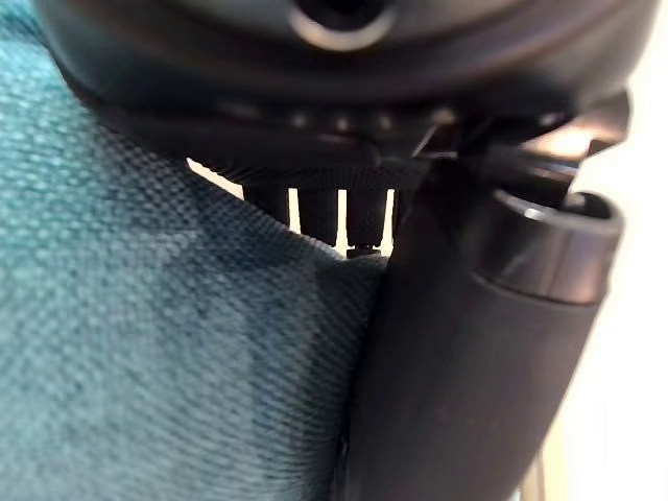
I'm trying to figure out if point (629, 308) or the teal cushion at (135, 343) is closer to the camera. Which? teal cushion at (135, 343)
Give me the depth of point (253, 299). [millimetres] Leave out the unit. 74
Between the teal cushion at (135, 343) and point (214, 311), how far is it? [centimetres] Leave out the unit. 1.8
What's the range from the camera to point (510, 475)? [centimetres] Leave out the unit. 6.7
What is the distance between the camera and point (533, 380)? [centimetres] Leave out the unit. 5.6
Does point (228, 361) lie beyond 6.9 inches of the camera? No.
